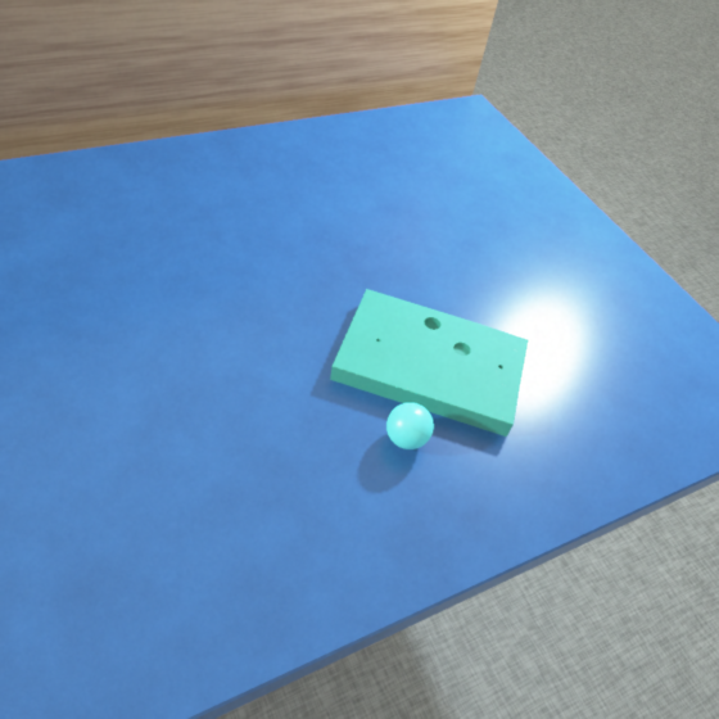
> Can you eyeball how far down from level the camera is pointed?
50°
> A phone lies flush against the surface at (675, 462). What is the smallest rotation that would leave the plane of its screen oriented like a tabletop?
0°
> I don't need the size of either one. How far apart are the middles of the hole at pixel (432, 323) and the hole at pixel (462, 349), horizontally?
4.4 cm
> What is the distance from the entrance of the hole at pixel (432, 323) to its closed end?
0.9 cm
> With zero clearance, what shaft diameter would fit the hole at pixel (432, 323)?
1.8 cm
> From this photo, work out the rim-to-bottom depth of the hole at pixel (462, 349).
0.6 cm
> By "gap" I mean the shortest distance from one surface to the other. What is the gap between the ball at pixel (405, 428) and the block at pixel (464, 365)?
1.8 cm
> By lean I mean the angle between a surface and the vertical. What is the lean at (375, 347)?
89°
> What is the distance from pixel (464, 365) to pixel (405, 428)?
11.5 cm
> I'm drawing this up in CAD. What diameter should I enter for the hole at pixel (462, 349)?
1.8 cm
